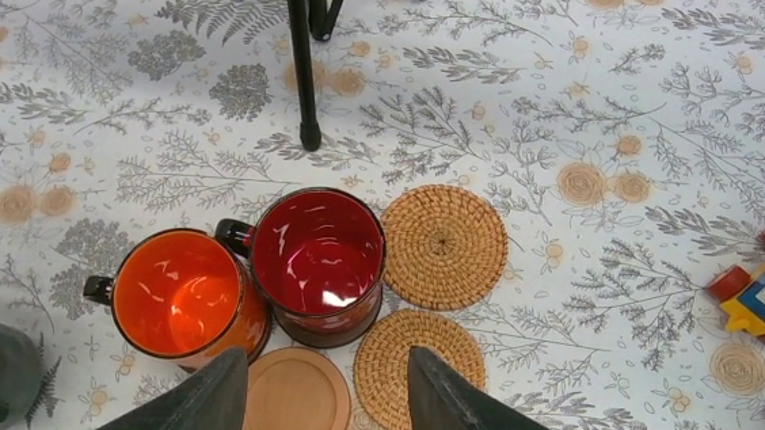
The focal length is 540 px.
So in this shot, is the glossy red ceramic cup at pixel 314,250 right or left of the woven rattan coaster at pixel 446,238?
Left.
Horizontally, relative to the glossy red ceramic cup at pixel 314,250, is the orange cup at pixel 185,301 left or right in the picture?
Left.
